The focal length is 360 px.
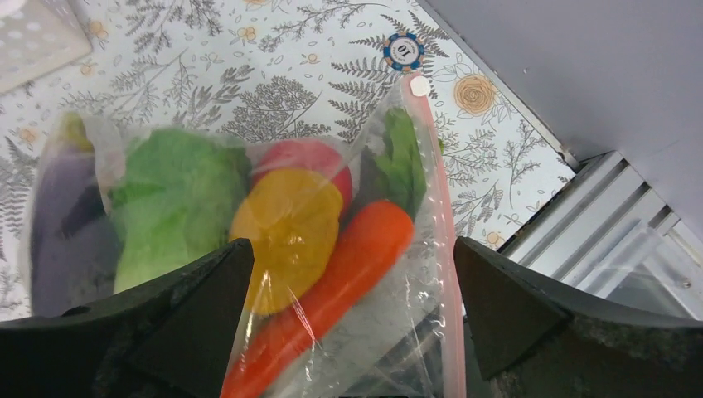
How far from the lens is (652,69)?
27.4 cm

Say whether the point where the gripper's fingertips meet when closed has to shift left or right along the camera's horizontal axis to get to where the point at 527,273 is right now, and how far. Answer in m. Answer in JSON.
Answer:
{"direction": "right", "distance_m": 0.050}

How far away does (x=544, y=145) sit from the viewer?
347 millimetres

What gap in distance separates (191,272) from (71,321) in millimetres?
39

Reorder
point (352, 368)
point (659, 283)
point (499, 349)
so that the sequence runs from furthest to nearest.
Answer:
point (659, 283), point (352, 368), point (499, 349)

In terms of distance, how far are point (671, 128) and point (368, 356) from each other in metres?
0.319

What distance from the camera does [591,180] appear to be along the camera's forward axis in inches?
13.55

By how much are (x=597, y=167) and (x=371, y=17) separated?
0.873ft

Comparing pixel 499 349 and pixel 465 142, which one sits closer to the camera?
pixel 499 349

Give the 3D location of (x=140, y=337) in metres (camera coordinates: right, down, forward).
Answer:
(-0.044, 0.028, 0.073)

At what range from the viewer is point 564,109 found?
346mm

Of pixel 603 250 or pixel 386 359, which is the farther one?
pixel 603 250

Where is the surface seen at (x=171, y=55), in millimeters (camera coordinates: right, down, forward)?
(-174, -140, 336)

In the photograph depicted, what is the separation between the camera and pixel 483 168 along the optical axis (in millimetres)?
340

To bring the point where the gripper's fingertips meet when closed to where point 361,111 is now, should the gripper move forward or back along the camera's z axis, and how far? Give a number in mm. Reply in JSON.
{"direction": "forward", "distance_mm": 190}

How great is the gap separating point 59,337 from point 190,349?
1.78 inches

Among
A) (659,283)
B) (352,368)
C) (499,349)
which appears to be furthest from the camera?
(659,283)

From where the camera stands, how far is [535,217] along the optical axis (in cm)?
34.0

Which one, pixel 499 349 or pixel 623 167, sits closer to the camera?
pixel 499 349

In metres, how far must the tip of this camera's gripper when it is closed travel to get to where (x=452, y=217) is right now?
0.204

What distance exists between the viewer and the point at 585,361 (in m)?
0.065

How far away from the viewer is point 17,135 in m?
0.319

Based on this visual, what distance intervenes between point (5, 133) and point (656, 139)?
57.9 cm

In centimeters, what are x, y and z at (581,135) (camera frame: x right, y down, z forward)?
(22.4, -6.7, 35.1)

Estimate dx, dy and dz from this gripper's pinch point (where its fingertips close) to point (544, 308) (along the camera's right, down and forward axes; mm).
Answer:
(43, 5, -70)

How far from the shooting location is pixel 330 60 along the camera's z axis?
34.4cm

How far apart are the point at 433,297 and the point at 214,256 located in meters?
0.243
